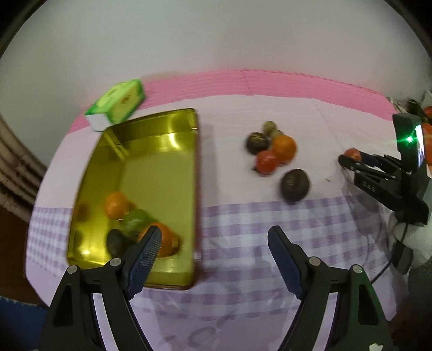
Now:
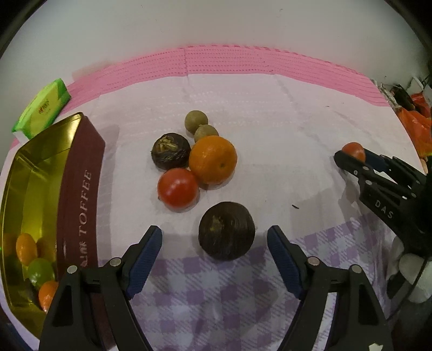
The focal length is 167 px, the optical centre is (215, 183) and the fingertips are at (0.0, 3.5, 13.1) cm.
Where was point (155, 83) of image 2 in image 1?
[229, 98]
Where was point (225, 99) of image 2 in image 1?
[280, 115]
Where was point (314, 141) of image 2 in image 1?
[340, 145]
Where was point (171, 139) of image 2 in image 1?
[259, 135]
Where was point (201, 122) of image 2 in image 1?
[273, 128]
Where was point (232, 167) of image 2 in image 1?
[295, 154]
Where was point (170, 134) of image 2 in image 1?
[257, 132]
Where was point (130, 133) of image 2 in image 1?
[221, 130]
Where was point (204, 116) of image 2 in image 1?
[274, 124]
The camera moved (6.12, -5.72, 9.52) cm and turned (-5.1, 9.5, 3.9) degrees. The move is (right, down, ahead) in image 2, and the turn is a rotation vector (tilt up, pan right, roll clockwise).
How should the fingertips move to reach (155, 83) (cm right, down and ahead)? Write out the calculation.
Match in image 1: (229, 98)
Lens distortion: too large to triangulate
Depth ≈ 21.9 cm
Right of the camera ≈ -9.5 cm
Down from the camera ≈ -16.0 cm
Offset = (right, down, depth) - fingertips = (-9.5, -16.0, 21.9) - (0.0, 3.5, 13.1) = (-9.5, -19.5, 8.8) cm
Would closing now pinch that exact spot? no
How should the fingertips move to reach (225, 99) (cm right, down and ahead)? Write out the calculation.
Match in image 1: (280, 115)
Lens distortion: too large to triangulate
Depth ≈ 19.8 cm
Right of the camera ≈ 1.3 cm
Down from the camera ≈ -10.9 cm
Offset = (right, down, depth) - fingertips = (1.3, -10.9, 19.8) - (0.0, 3.5, 13.1) = (1.3, -14.4, 6.7) cm
Would closing now pinch that exact spot? no
